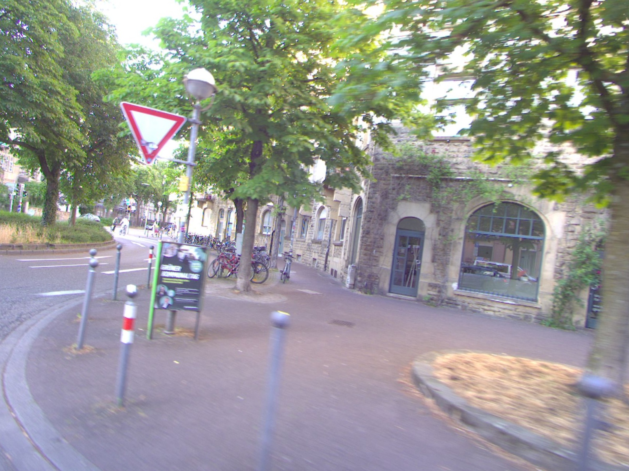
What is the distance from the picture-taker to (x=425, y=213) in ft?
43.1

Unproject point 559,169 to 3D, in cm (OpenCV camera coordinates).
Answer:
(347, -90, 573)

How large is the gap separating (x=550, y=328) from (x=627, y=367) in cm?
756

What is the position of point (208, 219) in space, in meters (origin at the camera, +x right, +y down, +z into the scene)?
(-11.36, -1.60, 41.05)

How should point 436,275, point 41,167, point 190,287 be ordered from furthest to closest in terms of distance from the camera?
point 41,167 > point 436,275 > point 190,287

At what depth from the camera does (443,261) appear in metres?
12.8

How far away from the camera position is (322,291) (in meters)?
12.7

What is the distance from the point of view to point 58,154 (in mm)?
15059

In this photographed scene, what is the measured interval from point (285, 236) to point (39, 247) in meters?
17.9

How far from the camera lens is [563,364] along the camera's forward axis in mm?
6607

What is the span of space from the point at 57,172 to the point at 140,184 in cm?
6165

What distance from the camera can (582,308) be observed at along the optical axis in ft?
36.5

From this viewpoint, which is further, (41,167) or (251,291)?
(41,167)

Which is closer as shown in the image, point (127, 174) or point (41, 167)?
point (41, 167)

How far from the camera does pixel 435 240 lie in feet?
42.4

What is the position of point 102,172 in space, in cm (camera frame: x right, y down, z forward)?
(-1244, -358, 2229)

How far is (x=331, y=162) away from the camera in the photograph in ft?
28.6

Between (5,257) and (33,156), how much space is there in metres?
13.1

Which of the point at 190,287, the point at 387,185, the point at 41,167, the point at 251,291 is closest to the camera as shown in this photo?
the point at 190,287

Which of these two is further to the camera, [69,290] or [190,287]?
[69,290]

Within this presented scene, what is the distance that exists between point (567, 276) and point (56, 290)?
1294cm

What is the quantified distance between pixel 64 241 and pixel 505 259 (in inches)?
731

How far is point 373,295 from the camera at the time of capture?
13381 millimetres
